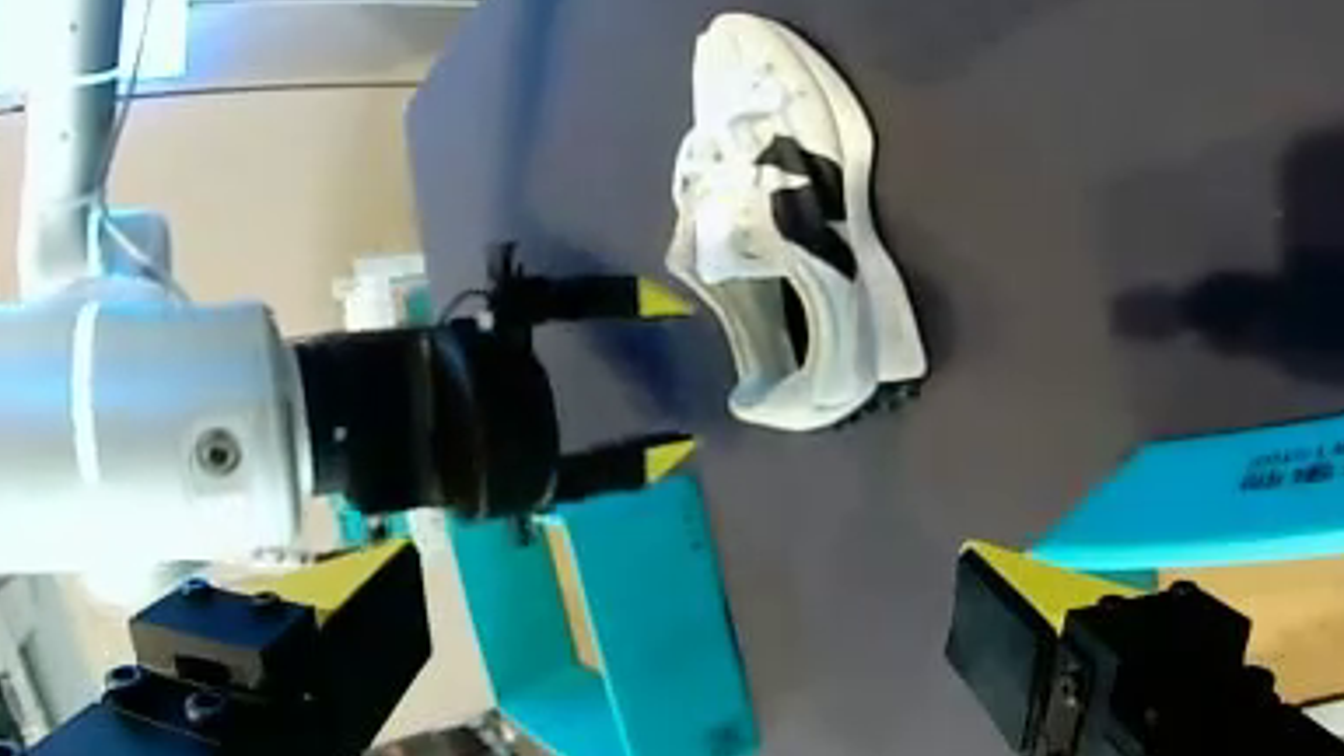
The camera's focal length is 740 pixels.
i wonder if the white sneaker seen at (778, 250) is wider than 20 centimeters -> no
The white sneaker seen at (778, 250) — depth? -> approx. 42 centimeters
